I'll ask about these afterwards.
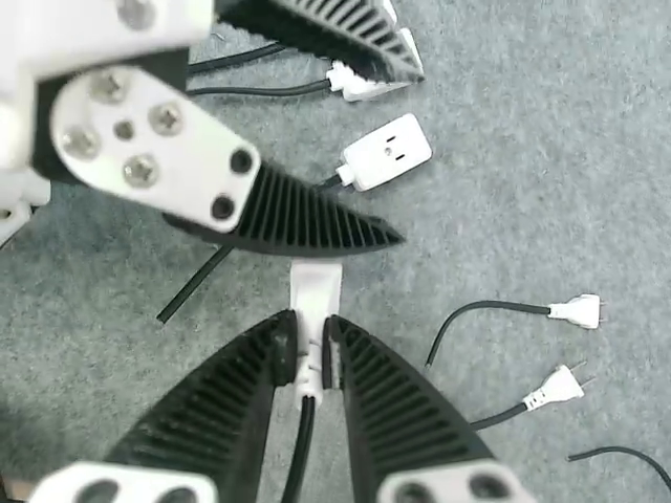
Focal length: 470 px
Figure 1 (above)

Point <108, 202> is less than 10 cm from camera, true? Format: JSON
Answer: {"result": false}
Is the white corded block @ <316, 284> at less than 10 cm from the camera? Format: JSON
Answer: {"result": false}
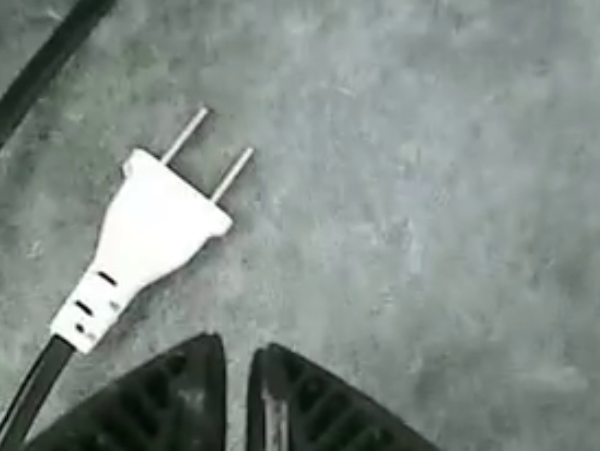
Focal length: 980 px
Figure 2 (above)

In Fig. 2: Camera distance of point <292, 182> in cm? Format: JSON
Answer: {"result_cm": 20.5}
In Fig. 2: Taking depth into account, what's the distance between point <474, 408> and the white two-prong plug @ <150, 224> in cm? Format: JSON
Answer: {"result_cm": 8.4}
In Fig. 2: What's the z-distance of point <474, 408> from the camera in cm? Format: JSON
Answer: {"result_cm": 21.9}
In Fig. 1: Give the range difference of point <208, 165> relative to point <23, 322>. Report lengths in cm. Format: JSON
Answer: {"result_cm": -14.5}
